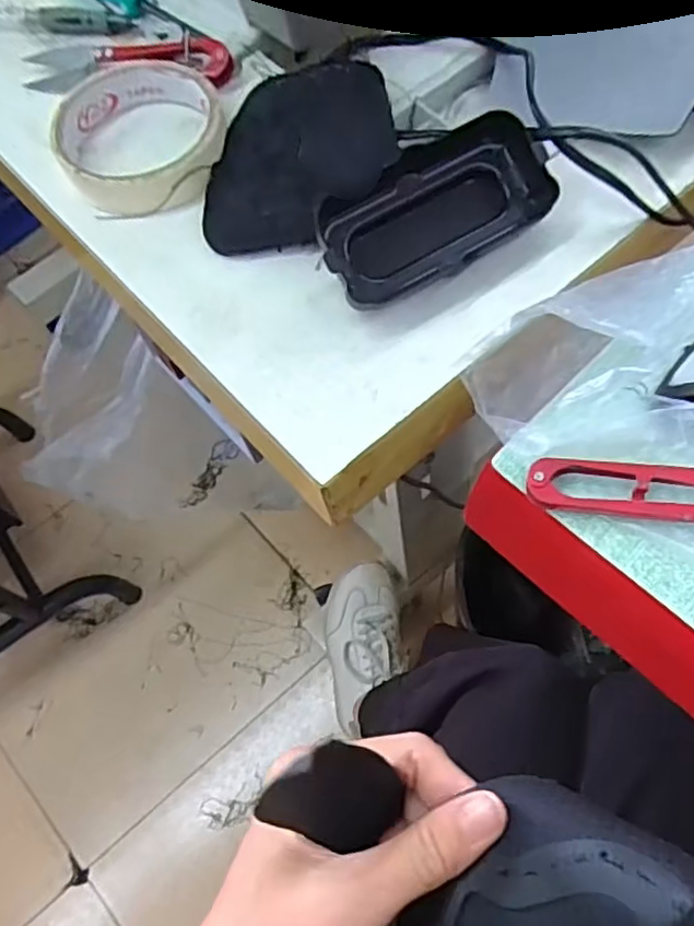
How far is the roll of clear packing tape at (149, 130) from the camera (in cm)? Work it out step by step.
Edge pixels: (49, 139), (224, 139)
Physical size ≈ 9.1 cm
Size in the image = 224 - 49 = 175 px
Focal length ≈ 690 px
Depth = focal length × physical size / size in the image = 690 × 9.1 / 175 = 35.9 cm
